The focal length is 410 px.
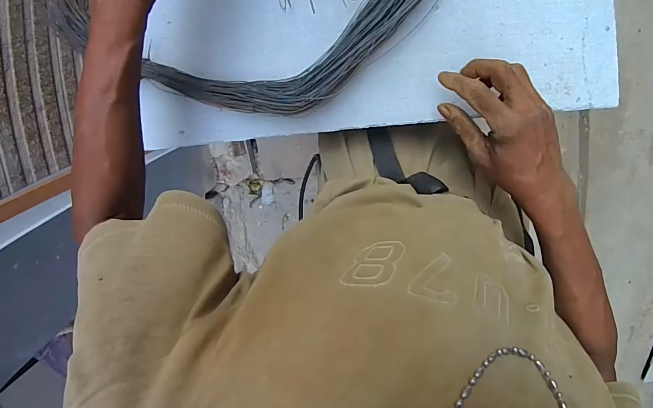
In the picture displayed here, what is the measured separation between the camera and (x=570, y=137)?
1.159m

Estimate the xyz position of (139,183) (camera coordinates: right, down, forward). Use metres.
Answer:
(-0.168, -0.013, 0.342)

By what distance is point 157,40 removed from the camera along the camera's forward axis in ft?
1.367

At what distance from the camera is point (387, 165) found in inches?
16.38

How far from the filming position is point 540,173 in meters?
0.315

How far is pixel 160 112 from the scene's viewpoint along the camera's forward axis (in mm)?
445

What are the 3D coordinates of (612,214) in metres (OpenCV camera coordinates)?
(1.012, 0.070, 1.213)

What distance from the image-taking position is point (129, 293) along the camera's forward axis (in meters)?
0.210

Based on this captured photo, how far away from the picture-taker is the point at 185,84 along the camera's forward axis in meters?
0.390

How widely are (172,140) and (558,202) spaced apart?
1.367 ft

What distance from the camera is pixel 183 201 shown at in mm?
272

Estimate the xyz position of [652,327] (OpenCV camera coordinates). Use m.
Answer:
(1.409, 0.626, 1.350)

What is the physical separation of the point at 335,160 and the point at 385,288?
0.845 ft

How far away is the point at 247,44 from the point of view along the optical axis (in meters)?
0.389
